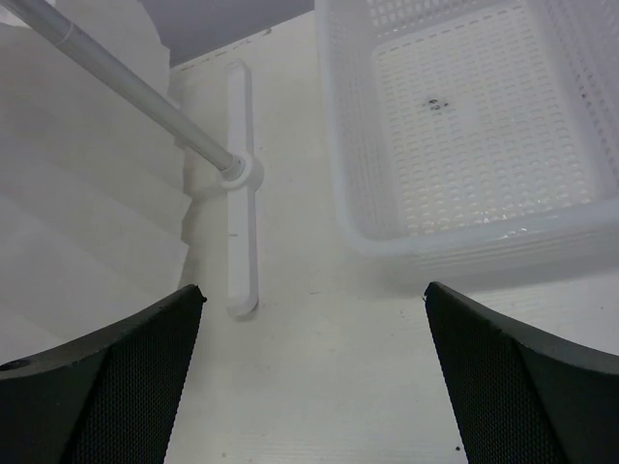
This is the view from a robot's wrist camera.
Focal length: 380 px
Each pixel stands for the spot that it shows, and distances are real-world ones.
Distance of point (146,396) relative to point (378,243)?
22.4 centimeters
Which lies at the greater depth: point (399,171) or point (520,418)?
point (399,171)
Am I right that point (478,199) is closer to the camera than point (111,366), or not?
no
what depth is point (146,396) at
10.1 centimeters
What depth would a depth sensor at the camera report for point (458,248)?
28.0 centimeters
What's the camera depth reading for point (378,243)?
30.0 centimeters
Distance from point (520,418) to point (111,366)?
9.1 centimeters
